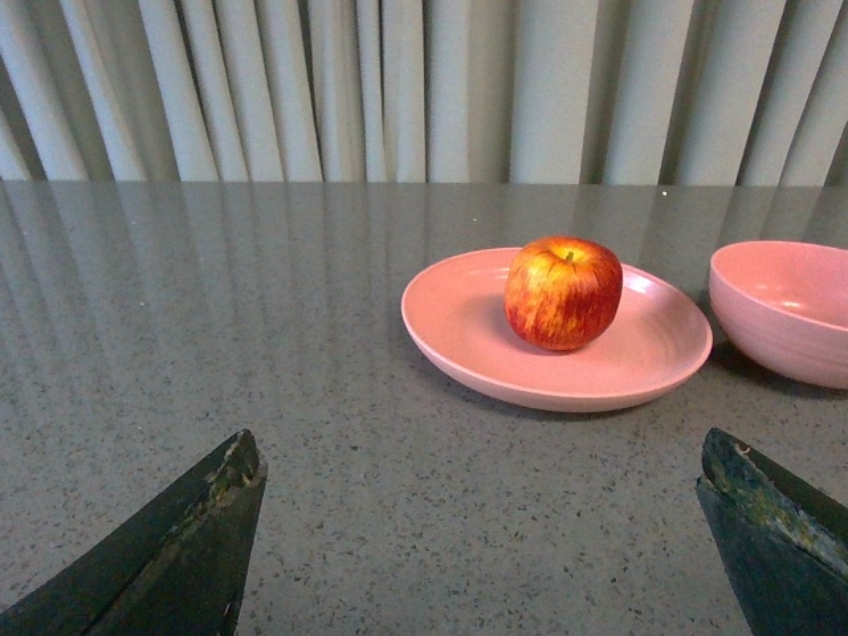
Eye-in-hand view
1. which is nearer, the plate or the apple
The apple
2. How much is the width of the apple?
6.7 cm
